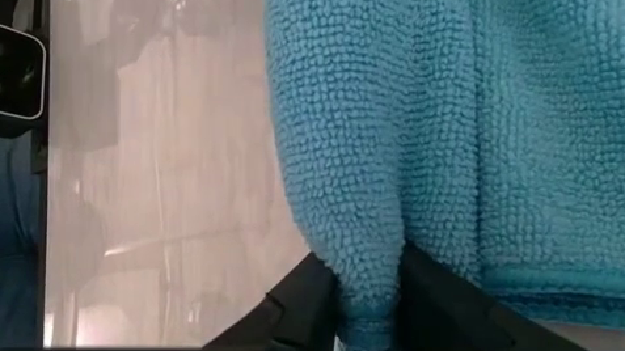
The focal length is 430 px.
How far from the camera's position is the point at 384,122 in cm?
9.2

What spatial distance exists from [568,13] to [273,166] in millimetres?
86

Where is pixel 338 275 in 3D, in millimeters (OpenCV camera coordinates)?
(5, 21, 87)

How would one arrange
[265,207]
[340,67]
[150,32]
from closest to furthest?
[340,67] → [265,207] → [150,32]

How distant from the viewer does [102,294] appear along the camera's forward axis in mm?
164

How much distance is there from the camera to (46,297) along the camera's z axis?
0.181 m

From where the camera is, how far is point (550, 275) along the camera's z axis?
91mm

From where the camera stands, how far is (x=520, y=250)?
3.66 inches

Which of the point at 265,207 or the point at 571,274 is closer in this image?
the point at 571,274

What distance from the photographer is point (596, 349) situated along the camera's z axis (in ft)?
0.297

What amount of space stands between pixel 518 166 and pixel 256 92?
81 mm

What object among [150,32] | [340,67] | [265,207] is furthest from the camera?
[150,32]

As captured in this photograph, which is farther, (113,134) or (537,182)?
(113,134)

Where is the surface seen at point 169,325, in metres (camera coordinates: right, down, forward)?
(-0.049, 0.052, 0.146)

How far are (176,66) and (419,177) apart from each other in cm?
10.2

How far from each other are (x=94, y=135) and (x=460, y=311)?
0.158m

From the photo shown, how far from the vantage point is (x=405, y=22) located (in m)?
0.096

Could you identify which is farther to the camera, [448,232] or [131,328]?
[131,328]

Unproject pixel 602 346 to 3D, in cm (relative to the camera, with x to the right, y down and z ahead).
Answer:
(6.4, 3.8, 9.0)

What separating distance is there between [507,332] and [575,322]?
0.042 meters

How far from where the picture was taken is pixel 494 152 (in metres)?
0.097

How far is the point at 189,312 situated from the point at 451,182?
97 millimetres

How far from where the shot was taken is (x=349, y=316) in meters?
0.089
